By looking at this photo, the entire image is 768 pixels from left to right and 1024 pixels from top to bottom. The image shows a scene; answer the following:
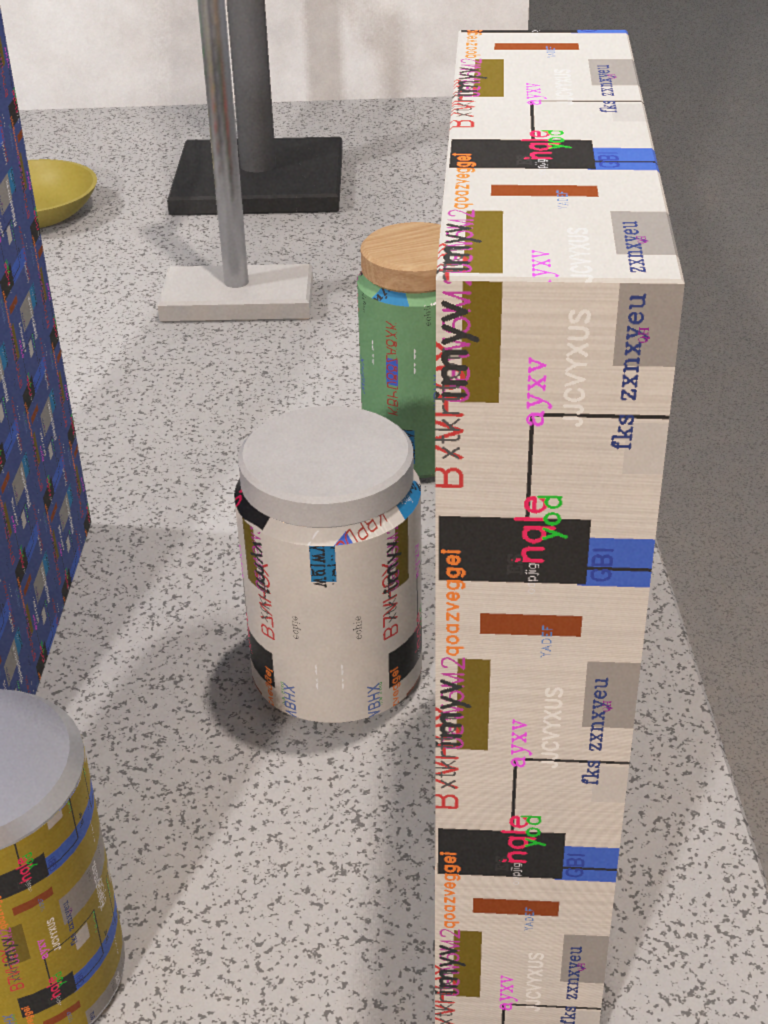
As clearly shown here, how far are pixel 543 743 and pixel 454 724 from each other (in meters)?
0.026

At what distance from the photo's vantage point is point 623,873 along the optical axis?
0.538 m

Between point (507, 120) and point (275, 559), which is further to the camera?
point (275, 559)

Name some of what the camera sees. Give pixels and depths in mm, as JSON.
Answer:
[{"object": "box", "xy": [543, 509], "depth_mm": 347}]

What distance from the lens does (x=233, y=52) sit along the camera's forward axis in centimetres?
102.8

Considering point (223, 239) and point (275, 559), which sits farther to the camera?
point (223, 239)

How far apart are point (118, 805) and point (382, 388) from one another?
26.3cm

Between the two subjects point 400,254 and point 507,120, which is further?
point 400,254

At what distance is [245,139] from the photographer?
3.486 ft

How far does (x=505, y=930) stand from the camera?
0.443 meters

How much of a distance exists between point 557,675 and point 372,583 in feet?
0.623

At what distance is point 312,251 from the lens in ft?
3.261

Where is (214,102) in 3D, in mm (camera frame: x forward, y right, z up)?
(845, -102, 247)

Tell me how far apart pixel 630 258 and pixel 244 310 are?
60.9 centimetres

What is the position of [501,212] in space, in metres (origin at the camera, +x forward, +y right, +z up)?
(0.340, 0.029, 0.073)

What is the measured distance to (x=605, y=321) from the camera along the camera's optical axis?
1.036ft

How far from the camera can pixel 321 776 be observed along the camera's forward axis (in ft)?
1.910

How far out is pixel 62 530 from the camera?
673mm
